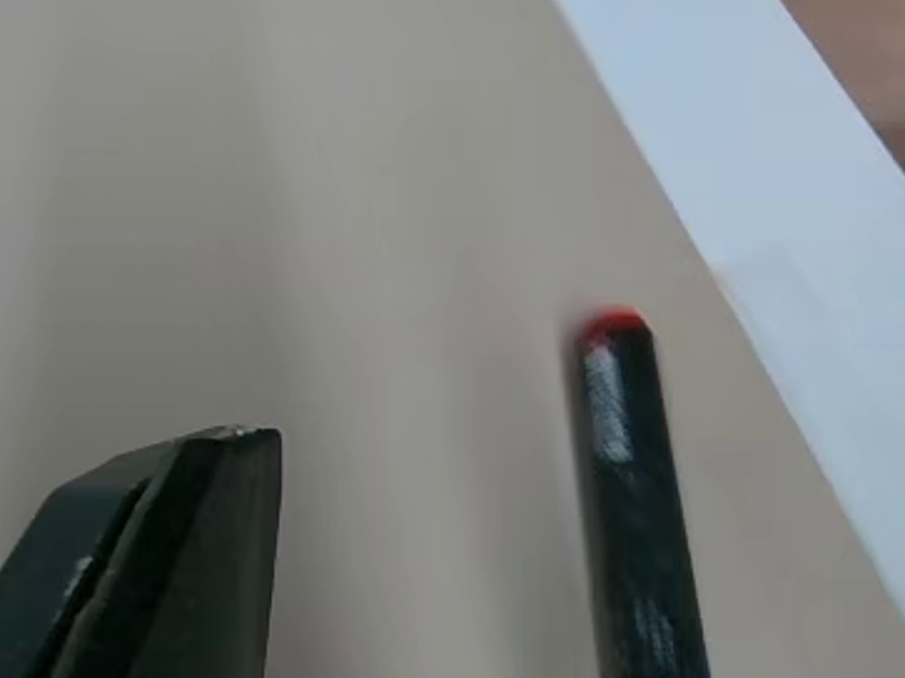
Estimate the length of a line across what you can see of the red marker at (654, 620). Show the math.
Real size ≈ 2.0 cm
Opposite edges: (593, 630), (699, 613)
Size in the image = √((699 - 593)² + (630 - 613)²) = 107 px
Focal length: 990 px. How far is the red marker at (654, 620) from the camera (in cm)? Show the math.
Distance from the camera = focal length · real size / size in the image = 990 · 2.0 / 107 = 18.5 cm
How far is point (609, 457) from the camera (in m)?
0.202
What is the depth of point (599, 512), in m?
0.198
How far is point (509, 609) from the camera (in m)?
0.191
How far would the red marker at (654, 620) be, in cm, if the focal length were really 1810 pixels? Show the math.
Distance from the camera = focal length · real size / size in the image = 1810 · 2.0 / 107 = 33.8 cm
